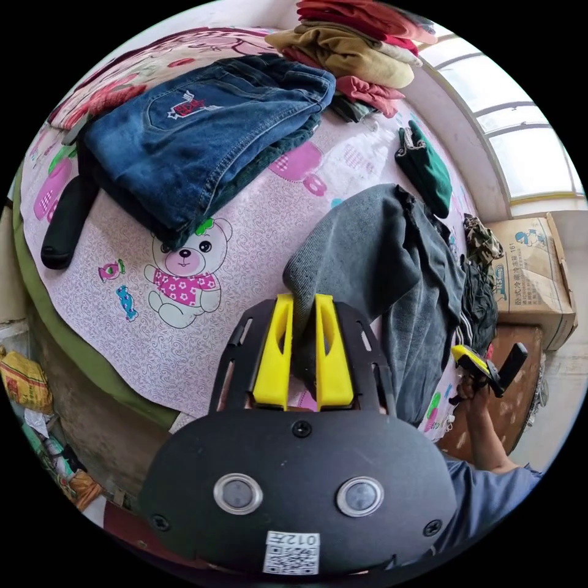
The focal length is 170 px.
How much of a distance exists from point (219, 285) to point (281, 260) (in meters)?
0.08

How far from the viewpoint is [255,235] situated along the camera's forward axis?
0.21m

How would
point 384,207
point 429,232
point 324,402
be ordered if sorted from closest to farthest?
point 324,402 → point 384,207 → point 429,232

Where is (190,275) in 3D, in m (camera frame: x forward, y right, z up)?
(0.172, -0.119, 0.026)

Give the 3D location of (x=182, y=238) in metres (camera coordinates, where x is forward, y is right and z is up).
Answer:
(0.159, -0.126, 0.066)

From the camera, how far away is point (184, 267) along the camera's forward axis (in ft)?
0.56

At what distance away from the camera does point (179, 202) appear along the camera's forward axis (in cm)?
11.9

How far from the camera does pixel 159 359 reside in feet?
0.50

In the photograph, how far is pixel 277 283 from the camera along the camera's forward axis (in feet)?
0.71

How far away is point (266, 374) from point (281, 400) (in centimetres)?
1.3

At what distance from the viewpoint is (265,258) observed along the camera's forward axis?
0.21m

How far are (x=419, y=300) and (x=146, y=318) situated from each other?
0.50 meters

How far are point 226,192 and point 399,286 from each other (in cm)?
28.4

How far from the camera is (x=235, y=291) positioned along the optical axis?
0.20m

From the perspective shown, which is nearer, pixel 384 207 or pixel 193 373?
pixel 193 373

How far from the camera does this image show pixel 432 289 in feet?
1.20

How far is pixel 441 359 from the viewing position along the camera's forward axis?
1.475 feet

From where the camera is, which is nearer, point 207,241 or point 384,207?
point 207,241

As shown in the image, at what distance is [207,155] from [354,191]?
26.0 cm

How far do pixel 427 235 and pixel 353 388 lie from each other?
48.6cm

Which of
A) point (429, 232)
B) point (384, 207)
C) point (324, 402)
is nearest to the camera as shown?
point (324, 402)

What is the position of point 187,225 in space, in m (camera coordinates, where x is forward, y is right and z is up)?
(0.152, -0.116, 0.077)
